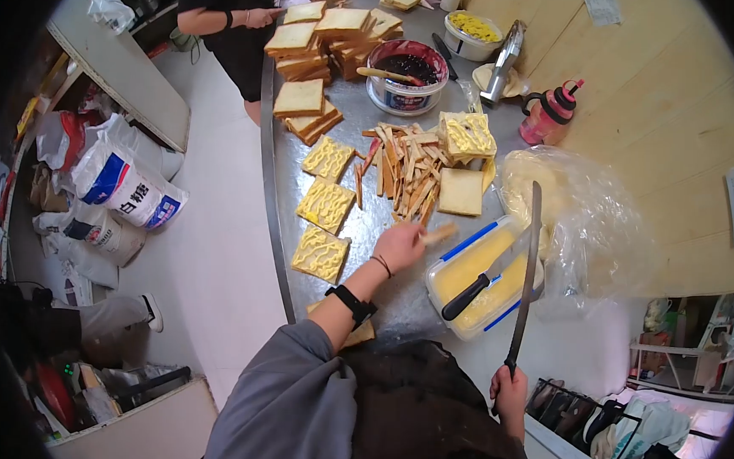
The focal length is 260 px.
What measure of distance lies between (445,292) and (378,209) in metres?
0.242

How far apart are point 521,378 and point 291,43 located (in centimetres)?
87.8

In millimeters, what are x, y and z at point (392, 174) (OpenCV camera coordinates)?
(57, -127, 589)

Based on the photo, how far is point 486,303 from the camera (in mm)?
479

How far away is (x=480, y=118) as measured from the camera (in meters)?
0.526

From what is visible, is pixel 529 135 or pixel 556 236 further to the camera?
pixel 529 135

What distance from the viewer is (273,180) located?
23.78 inches

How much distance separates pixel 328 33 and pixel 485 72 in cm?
51.1

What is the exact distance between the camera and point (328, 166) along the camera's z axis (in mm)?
594

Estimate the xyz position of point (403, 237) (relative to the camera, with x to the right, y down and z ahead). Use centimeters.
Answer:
(6.6, 1.4, 46.4)

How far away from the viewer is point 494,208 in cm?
60.2

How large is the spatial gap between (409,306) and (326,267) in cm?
20.5

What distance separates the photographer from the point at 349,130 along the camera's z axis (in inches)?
25.26

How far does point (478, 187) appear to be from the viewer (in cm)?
58.0

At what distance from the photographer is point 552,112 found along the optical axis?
0.492 metres

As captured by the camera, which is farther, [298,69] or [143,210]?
[143,210]

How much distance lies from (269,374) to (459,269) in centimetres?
39.8

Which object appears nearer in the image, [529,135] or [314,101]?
[314,101]

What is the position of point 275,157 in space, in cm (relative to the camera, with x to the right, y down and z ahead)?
(-23.0, -18.1, 61.0)

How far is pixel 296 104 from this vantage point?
577mm

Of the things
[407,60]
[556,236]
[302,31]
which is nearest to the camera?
[556,236]

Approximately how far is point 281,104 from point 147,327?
162.4 centimetres

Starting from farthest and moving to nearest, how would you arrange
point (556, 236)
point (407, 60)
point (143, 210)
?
1. point (143, 210)
2. point (407, 60)
3. point (556, 236)
